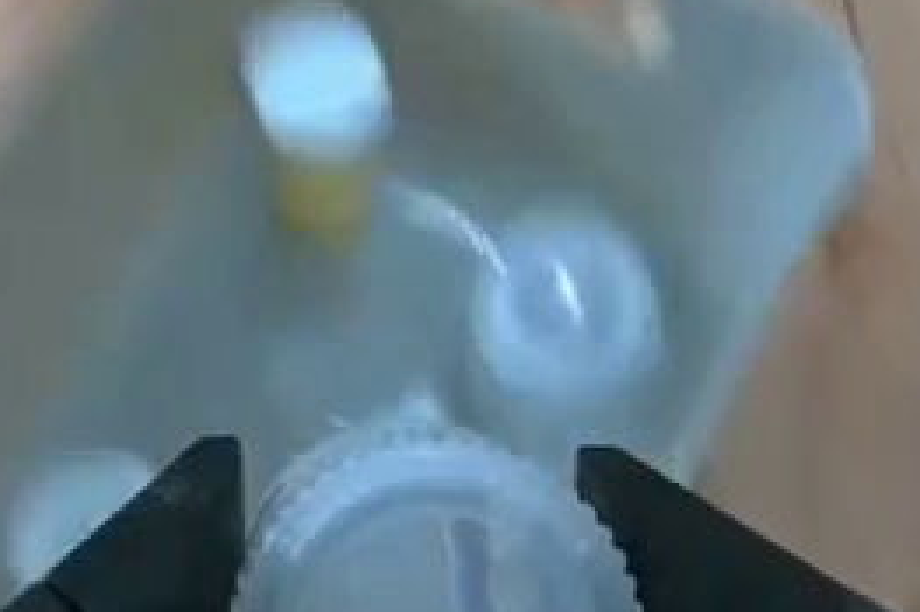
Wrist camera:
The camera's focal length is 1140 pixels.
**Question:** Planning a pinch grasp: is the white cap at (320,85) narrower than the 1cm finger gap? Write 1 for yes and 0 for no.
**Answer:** 0

